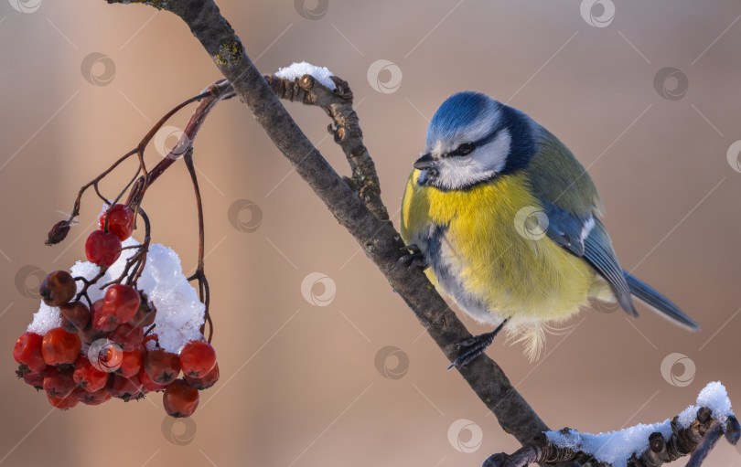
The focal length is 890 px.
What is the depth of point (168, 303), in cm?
25.9
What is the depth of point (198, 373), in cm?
25.9
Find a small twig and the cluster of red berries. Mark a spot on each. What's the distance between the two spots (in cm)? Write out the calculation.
Small twig: pixel (201, 247), depth: about 26.8 cm
Cluster of red berries: pixel (110, 340), depth: about 25.3 cm
Gap in the image plane: about 3.5 cm
Depth gap = 26.8 - 25.3 = 1.5 cm
Straight-line distance = sqrt(gap in the image plane^2 + depth gap^2) = sqrt(3.5^2 + 1.5^2) = 3.8 cm
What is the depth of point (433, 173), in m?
0.40
